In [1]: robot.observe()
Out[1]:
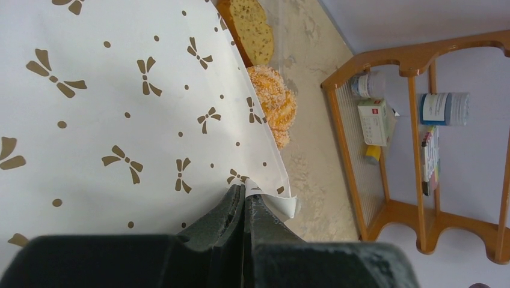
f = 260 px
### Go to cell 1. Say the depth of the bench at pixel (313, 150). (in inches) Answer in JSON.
{"result_in": 21.0}

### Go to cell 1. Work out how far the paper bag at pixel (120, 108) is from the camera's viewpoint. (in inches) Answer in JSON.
{"result_in": 4.8}

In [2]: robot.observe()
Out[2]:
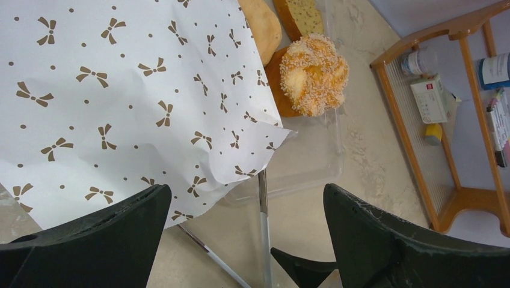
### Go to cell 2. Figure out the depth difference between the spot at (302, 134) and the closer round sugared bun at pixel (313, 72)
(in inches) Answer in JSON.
{"result_in": 3.4}

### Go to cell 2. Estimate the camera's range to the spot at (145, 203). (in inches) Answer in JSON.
{"result_in": 4.6}

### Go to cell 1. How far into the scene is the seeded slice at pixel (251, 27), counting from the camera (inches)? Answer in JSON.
{"result_in": 14.0}

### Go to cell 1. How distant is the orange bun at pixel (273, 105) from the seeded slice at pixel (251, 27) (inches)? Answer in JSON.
{"result_in": 4.7}

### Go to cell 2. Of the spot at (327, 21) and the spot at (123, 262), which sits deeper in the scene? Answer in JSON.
{"result": "spot at (327, 21)"}

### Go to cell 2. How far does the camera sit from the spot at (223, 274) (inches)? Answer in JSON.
{"result_in": 14.5}

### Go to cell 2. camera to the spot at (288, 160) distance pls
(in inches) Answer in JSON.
{"result_in": 17.1}

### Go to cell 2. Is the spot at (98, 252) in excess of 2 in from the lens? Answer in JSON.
{"result": true}

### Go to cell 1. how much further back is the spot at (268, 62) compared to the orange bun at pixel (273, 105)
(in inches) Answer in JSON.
{"result_in": 2.2}

